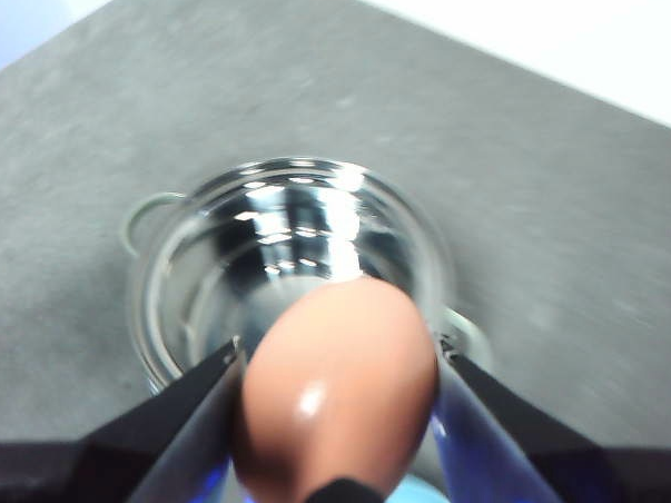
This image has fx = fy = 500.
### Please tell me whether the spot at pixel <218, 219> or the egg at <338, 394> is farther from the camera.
The spot at pixel <218, 219>

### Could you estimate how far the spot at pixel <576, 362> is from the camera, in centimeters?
47.8 cm

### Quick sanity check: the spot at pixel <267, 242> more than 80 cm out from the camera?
No

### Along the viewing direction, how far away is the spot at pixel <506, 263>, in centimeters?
53.4 cm

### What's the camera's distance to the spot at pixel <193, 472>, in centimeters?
9.4 cm

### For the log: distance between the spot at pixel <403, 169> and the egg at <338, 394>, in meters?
0.525 m

